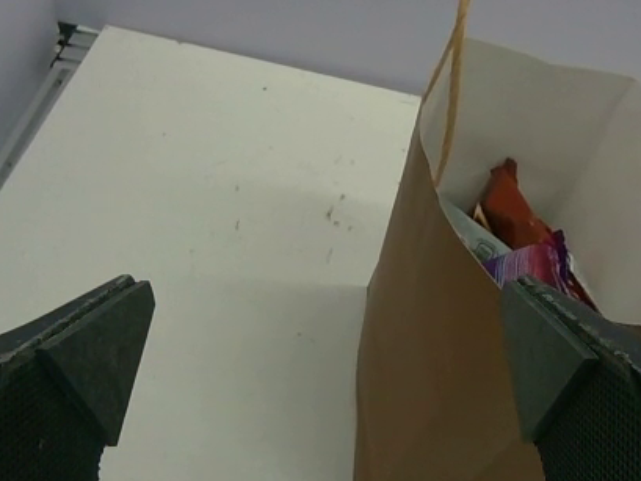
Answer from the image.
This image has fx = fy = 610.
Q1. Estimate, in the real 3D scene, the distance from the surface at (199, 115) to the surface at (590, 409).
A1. roughly 628 mm

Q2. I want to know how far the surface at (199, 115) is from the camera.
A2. roughly 667 mm

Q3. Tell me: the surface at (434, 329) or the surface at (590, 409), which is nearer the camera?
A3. the surface at (590, 409)

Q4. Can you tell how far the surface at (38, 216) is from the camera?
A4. roughly 546 mm

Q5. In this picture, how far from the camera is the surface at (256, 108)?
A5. roughly 693 mm

